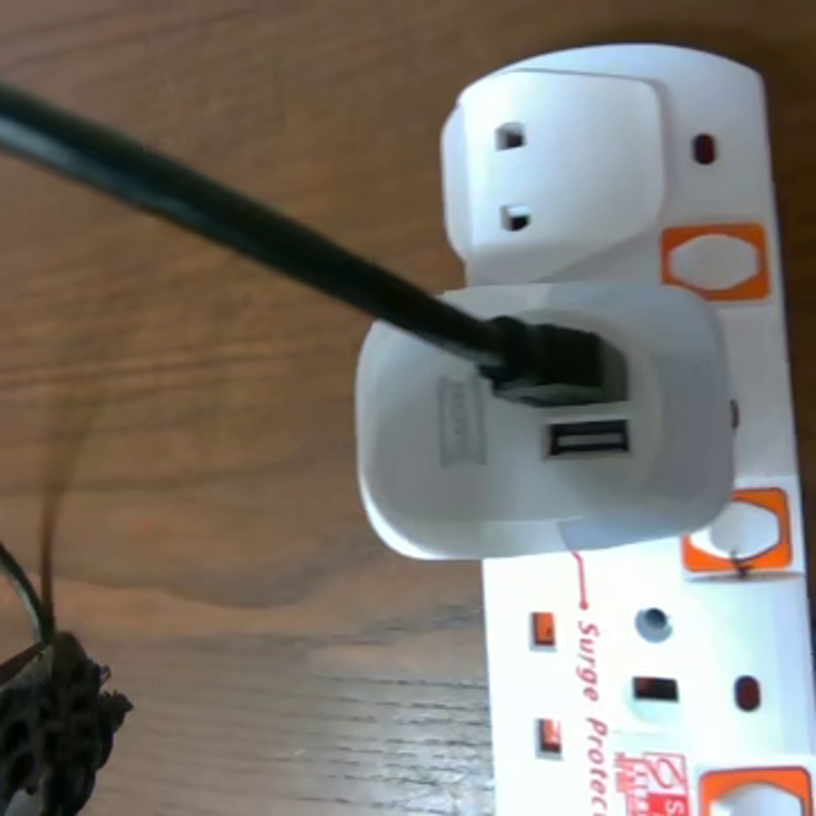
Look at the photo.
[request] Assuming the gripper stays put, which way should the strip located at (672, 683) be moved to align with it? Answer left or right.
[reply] left
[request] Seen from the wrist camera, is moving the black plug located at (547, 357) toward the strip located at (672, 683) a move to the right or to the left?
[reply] right
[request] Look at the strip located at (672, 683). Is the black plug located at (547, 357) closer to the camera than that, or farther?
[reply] closer
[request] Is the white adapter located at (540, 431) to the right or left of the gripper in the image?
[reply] right
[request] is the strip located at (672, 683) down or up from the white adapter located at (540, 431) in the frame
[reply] down
